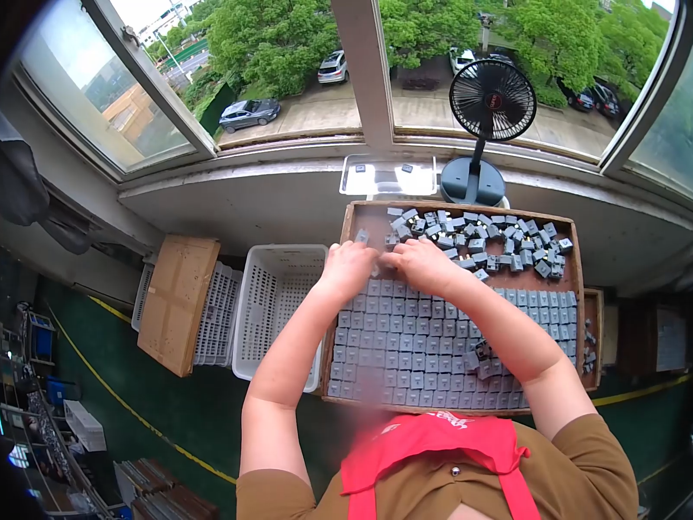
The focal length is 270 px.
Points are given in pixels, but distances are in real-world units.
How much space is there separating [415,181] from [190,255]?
105.0cm

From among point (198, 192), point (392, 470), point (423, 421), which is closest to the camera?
point (392, 470)

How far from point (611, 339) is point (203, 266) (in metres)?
2.394

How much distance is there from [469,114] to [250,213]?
1028mm

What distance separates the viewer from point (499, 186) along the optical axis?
551 mm

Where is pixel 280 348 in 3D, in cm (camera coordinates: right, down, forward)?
(-9.3, 12.0, 34.6)

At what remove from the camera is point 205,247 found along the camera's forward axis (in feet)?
3.641

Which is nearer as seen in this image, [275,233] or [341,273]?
[341,273]

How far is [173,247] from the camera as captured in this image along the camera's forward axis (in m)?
1.165

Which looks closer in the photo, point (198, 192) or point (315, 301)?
point (315, 301)

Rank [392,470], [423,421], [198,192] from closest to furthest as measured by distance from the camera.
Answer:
[392,470]
[423,421]
[198,192]

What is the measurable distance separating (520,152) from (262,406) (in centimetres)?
77.2

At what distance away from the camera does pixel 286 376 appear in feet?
1.098

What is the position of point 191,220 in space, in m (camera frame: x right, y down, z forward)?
(-0.865, -0.218, 1.287)

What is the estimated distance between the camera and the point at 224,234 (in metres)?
1.312

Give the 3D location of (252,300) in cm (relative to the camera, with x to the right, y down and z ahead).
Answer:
(-40.5, 17.2, 108.5)

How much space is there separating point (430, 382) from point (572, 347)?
0.288 meters

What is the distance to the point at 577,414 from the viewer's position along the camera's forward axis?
0.177m

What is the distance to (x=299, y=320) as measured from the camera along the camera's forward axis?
1.212ft

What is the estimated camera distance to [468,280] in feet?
1.138

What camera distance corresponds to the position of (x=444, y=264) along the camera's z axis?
371mm

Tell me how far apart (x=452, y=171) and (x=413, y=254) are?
31.9 centimetres

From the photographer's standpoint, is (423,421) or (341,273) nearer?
(423,421)
